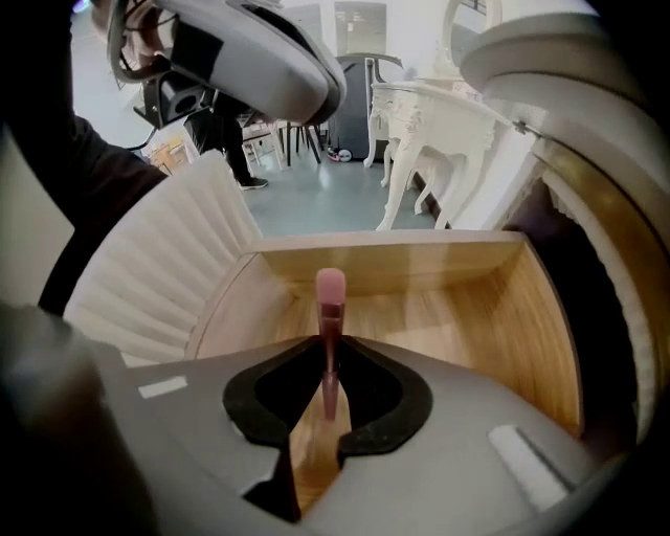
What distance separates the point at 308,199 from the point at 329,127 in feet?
3.583

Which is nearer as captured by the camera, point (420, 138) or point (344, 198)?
point (420, 138)

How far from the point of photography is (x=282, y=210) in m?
1.111

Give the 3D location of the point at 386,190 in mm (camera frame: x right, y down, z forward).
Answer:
(432, -629, 1216)

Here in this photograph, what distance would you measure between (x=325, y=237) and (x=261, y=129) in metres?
2.046

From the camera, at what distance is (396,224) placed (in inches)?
38.52

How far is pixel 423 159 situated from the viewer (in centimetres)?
68.2

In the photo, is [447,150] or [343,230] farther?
[343,230]

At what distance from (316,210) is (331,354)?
109.3cm

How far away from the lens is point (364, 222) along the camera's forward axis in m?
1.000

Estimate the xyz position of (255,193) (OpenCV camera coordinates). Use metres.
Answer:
(-0.731, -0.664, 1.295)

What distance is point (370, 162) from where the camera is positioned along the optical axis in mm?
1437

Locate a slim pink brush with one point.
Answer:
(329, 313)

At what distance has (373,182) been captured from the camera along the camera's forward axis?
4.207ft

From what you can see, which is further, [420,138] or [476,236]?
[420,138]

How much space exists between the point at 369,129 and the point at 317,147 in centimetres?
94.7

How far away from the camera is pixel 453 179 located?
72.4 centimetres

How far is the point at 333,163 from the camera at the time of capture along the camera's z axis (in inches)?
60.26
